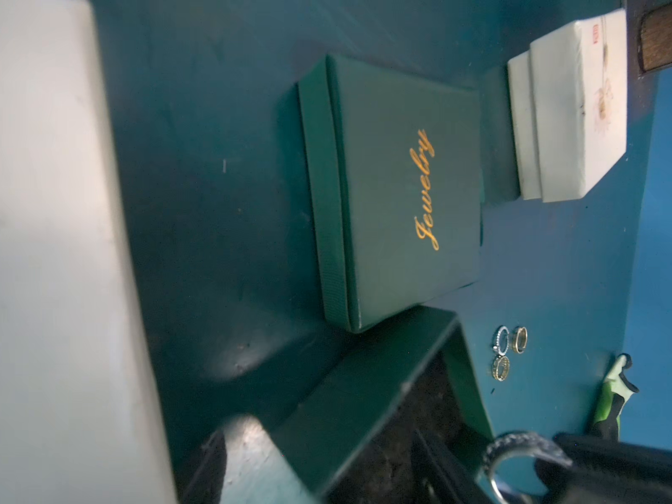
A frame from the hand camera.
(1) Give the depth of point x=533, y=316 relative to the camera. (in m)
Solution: approx. 0.237 m
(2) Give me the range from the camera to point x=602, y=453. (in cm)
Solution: approx. 8.7 cm
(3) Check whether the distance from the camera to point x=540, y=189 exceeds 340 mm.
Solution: no
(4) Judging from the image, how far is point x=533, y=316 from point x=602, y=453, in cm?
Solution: approx. 17.1 cm
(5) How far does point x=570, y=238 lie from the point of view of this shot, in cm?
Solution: approx. 27.2 cm
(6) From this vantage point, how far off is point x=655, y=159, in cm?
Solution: approx. 42.9 cm
